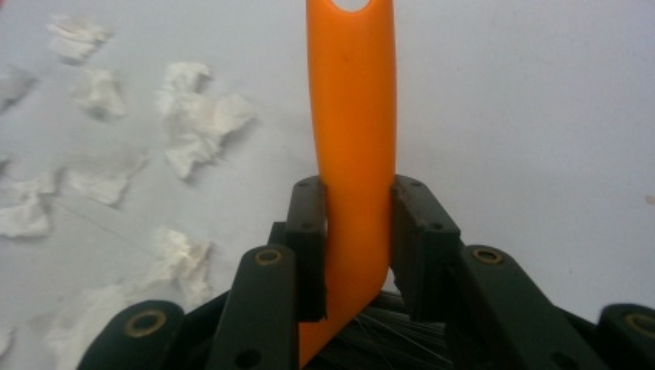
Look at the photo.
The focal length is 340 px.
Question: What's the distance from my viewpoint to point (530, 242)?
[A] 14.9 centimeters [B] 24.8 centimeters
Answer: [A]

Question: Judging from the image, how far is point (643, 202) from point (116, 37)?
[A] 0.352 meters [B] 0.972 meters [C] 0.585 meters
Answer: [A]

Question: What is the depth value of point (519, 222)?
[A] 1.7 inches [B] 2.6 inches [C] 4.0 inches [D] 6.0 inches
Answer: [D]

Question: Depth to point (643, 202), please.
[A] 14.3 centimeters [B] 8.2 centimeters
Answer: [A]

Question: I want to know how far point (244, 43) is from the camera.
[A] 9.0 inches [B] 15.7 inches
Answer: [A]

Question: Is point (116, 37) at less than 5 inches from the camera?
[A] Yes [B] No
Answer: [B]

